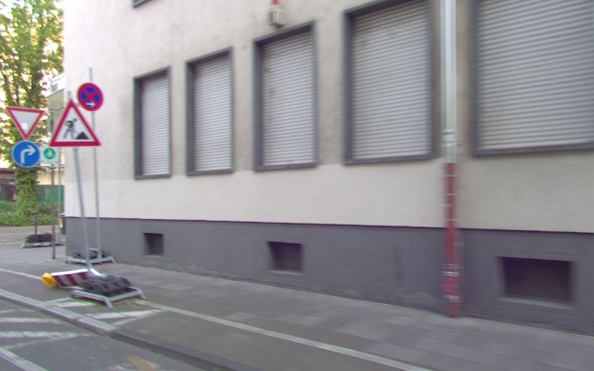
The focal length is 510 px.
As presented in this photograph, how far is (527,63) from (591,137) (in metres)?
1.01

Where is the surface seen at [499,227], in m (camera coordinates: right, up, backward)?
(2.17, -0.44, -5.36)

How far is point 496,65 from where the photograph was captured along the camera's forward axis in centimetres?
561

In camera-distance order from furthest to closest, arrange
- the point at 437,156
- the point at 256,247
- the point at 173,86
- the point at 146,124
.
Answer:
1. the point at 146,124
2. the point at 173,86
3. the point at 256,247
4. the point at 437,156

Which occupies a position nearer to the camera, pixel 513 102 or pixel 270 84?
pixel 513 102

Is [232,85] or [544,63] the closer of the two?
[544,63]

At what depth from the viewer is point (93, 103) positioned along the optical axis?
10.7m

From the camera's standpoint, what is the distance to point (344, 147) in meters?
6.84

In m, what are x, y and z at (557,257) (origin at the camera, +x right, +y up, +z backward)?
(2.61, -0.70, -5.00)

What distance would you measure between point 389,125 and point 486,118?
1.28 metres

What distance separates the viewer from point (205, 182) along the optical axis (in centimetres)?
887

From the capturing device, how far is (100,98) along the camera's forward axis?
10.8 meters

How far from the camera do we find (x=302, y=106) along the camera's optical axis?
24.9 feet

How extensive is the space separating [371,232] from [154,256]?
5.36m

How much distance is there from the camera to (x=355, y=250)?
672cm

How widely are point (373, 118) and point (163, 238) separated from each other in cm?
536

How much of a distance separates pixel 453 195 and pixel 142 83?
728cm

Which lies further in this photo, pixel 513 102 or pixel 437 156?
pixel 437 156

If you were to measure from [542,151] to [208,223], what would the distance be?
5566 mm

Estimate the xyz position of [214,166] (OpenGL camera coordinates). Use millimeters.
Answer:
(-1437, 322, -8967)

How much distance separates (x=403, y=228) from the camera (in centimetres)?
617

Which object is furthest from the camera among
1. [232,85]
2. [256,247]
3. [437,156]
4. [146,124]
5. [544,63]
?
[146,124]

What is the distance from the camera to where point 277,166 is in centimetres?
759
